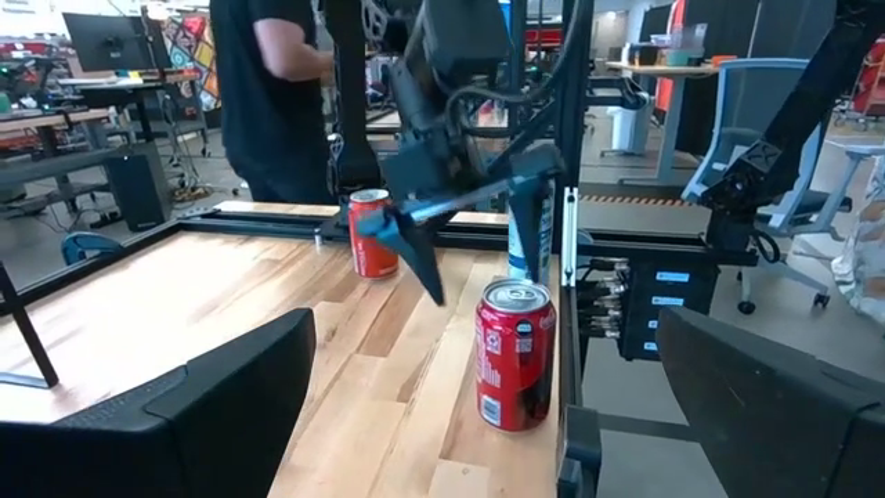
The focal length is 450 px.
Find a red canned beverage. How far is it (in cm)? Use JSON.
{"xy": [515, 352], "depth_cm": 35.5}
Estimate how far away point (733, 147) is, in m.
2.220
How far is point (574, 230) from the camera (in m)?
0.657
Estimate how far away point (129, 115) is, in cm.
412.0
